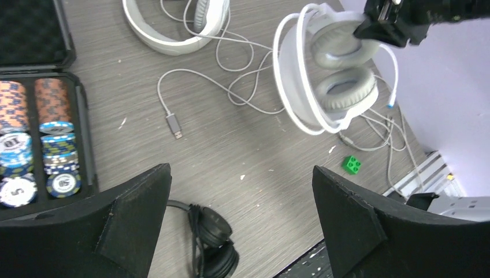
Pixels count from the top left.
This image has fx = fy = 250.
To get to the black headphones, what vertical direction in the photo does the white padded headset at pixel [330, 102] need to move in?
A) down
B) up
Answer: A
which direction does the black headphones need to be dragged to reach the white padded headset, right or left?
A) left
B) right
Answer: B
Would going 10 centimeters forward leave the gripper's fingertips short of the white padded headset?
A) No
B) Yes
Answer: B
